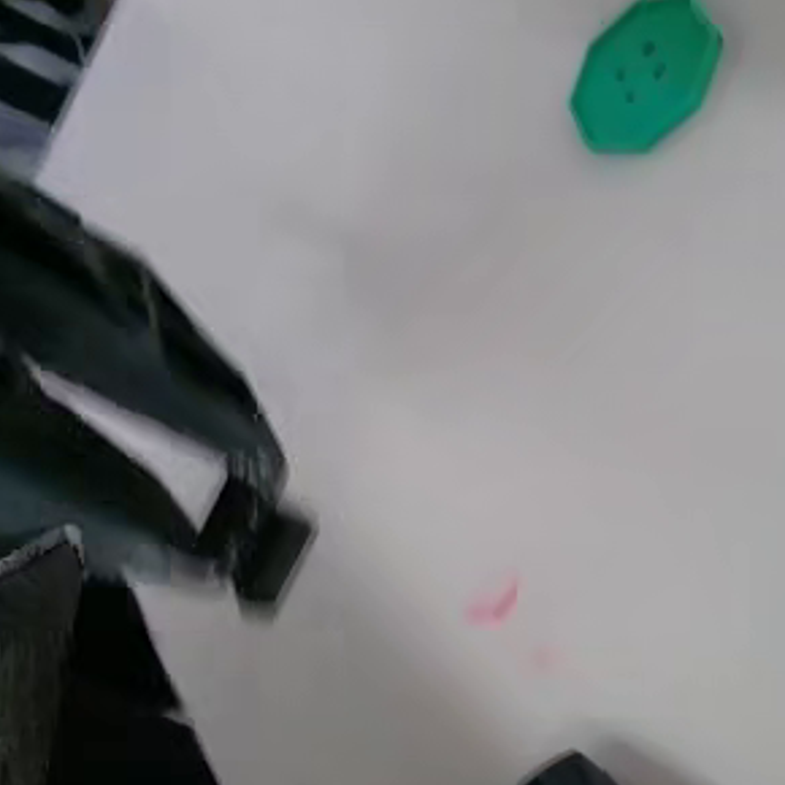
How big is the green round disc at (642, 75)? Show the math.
True size: about 4.4 cm
Edge pixels: (581, 131), (708, 18)
Size in the image = sqrt((708 - 581)^2 + (131 - 18)^2) = 170 px
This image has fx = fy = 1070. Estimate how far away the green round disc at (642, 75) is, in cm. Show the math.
Distance = focal length * true size / size in the image = 1070 * 4.4 / 170 = 27.7 cm
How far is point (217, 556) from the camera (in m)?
0.14
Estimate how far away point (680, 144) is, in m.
0.28
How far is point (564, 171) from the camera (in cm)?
30.9
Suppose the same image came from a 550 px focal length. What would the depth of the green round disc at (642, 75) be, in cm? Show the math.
Distance = focal length * true size / size in the image = 550 * 4.4 / 170 = 14.2 cm
